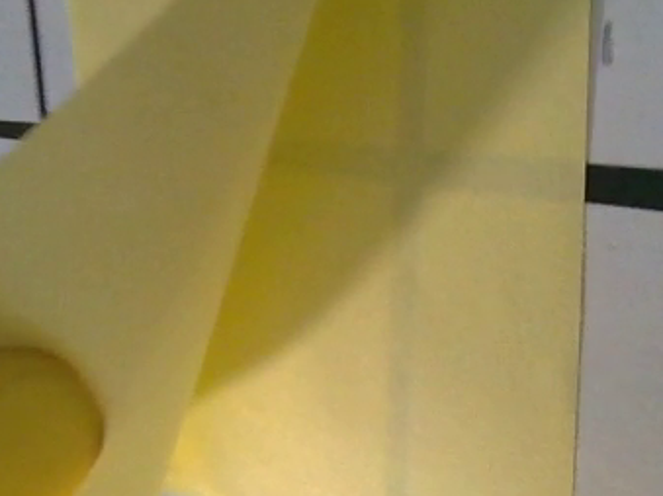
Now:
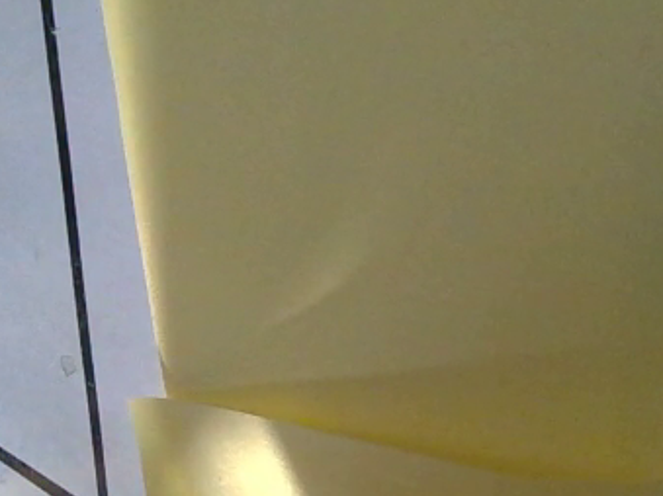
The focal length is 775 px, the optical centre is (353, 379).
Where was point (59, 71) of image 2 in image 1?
out of view
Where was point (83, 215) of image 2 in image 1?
out of view
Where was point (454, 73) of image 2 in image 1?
out of view
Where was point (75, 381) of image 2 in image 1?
out of view
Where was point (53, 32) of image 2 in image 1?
out of view
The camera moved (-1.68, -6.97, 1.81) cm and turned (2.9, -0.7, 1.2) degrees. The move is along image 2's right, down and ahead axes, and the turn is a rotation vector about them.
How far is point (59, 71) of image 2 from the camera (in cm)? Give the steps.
In image 1: out of view, so can't triangulate
Estimated depth ~ 12.0 cm
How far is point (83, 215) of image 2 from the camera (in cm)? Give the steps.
In image 1: out of view, so can't triangulate
Estimated depth ~ 12.6 cm
